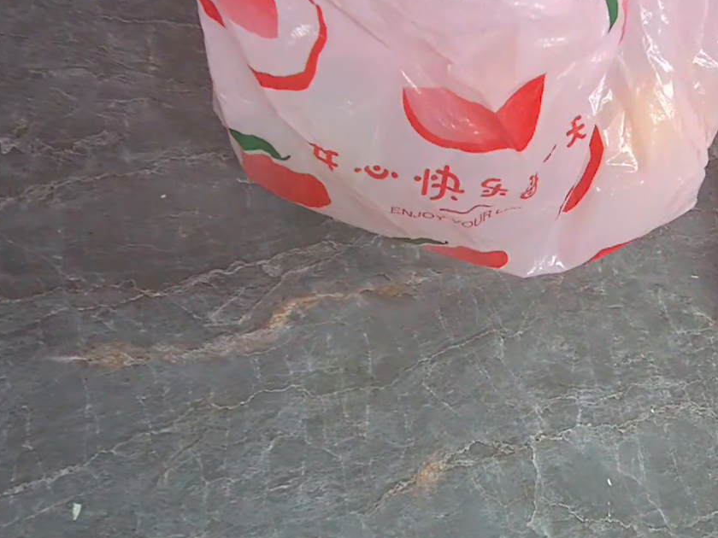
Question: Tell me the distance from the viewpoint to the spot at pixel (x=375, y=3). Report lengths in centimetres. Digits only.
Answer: 16.4

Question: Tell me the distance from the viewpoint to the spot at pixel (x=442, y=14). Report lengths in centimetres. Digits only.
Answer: 16.2

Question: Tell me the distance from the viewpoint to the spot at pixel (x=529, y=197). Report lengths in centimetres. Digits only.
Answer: 25.0

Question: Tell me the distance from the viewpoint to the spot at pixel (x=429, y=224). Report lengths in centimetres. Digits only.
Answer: 27.2

